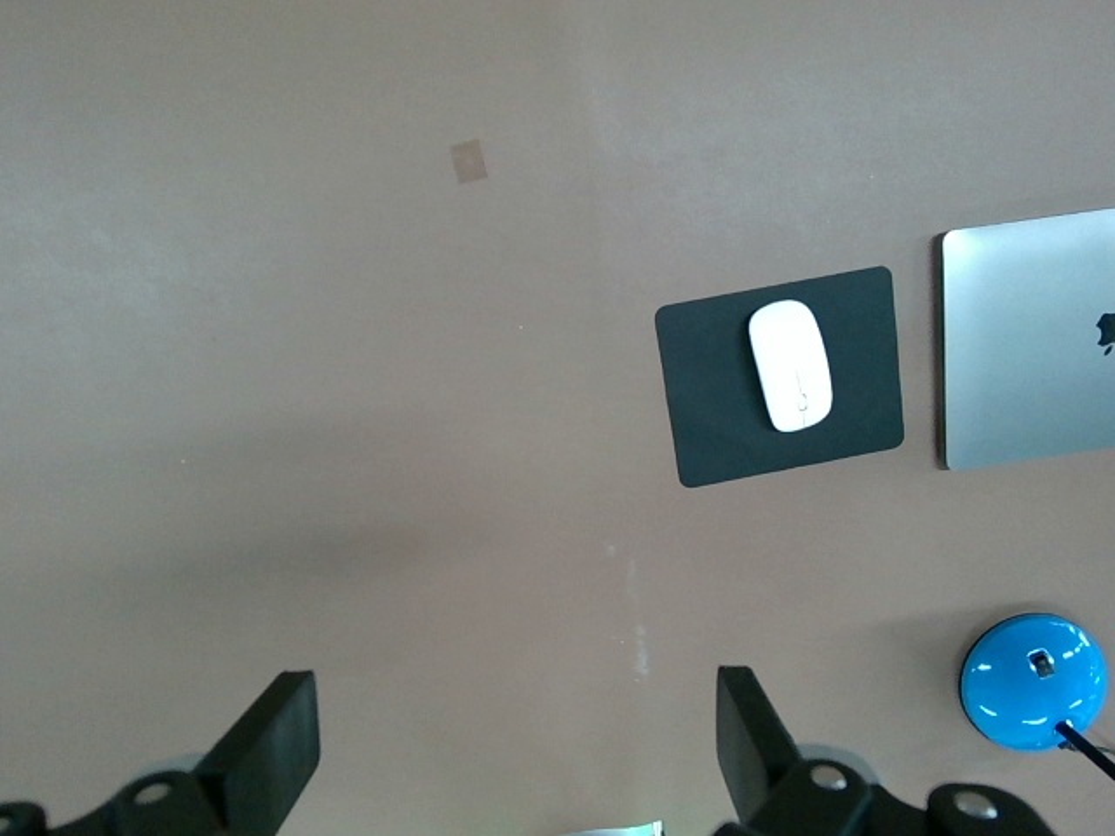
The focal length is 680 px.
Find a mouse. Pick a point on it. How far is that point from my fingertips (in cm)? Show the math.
Where the fingertips would meet: pixel (520, 680), depth ≈ 16.4 cm
Mouse: pixel (788, 347), depth ≈ 56.3 cm
Ahead = object depth - fingertip depth = 56.3 - 16.4 = 39.9 cm
Right of the fingertips ≈ 19.9 cm
Down from the fingertips ≈ -12.8 cm
Distance = sqrt(ahead^2 + right^2 + down^2) = sqrt(39.9^2 + 19.9^2 + (-12.8)^2) = 46.4 cm
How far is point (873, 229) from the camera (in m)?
0.564
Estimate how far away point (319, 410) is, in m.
0.567
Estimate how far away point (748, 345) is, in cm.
57.9
